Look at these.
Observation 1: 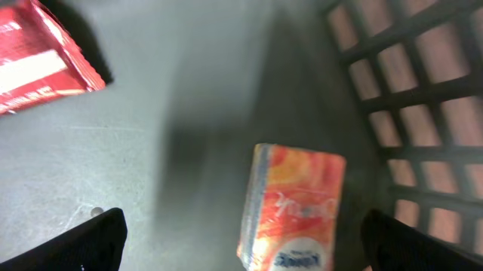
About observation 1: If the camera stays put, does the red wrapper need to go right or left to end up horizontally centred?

right

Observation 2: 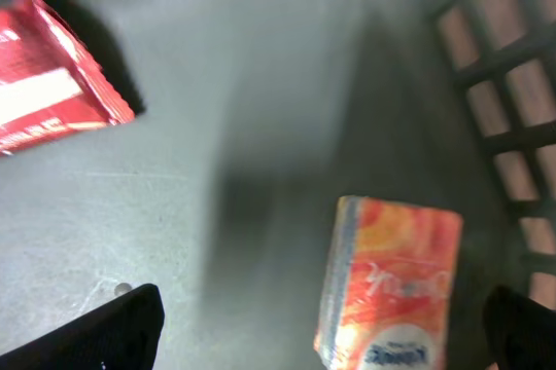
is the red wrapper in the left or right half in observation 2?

left

